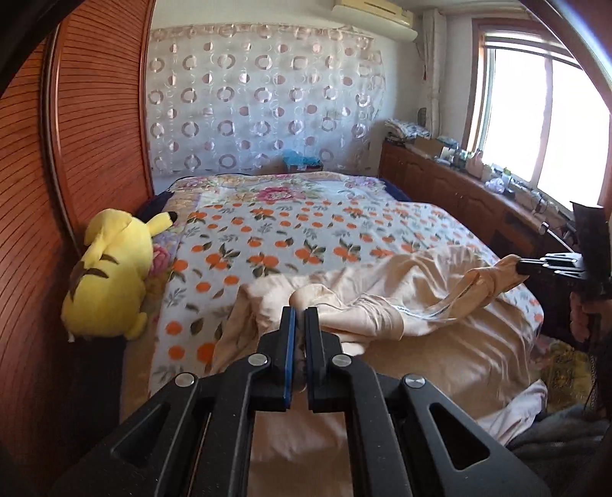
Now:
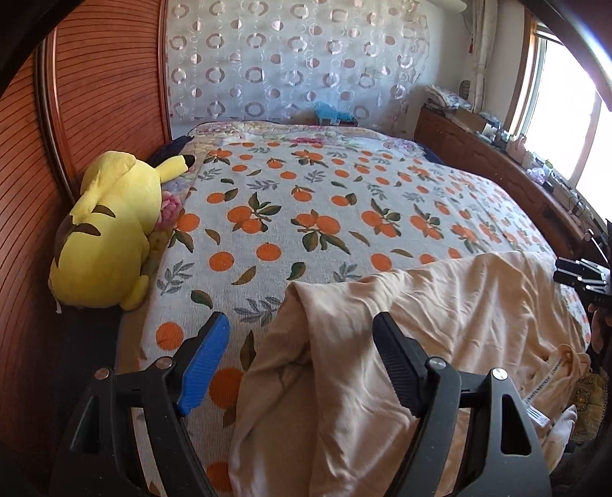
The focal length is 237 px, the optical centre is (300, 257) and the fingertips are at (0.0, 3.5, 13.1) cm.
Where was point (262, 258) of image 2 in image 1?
[228, 283]
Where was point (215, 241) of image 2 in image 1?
[199, 276]
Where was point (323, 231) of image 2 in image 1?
[267, 265]
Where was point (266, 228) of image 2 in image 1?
[230, 266]
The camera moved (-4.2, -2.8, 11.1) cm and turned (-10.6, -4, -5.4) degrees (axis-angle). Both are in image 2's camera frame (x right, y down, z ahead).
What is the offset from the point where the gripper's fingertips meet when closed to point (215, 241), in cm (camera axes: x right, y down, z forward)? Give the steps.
In image 1: (199, 276)
Lens distortion: too large to triangulate
Estimated depth ~ 18.8 cm
Right of the camera ~ -7.0 cm
Down from the camera ~ -1.3 cm
Offset = (right, down, depth) - fingertips = (-7.0, -1.3, 18.8) - (0.0, 3.5, 13.1) = (-7.0, -4.8, 5.7) cm
Would closing now pinch that exact spot? no
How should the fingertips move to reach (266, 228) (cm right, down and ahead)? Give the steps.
In image 1: (230, 266)
Lens distortion: too large to triangulate
Estimated depth ~ 20.4 cm
Right of the camera = (x - centre x) * depth / focal length = (266 - 300) * 20.4 / 237 = -2.9 cm
Down from the camera = (y - centre y) * depth / focal length = (228 - 257) * 20.4 / 237 = -2.5 cm
Offset = (right, down, depth) - fingertips = (-2.9, -2.5, 20.4) - (0.0, 3.5, 13.1) = (-2.9, -6.0, 7.3) cm
Would closing now pinch that exact spot? no
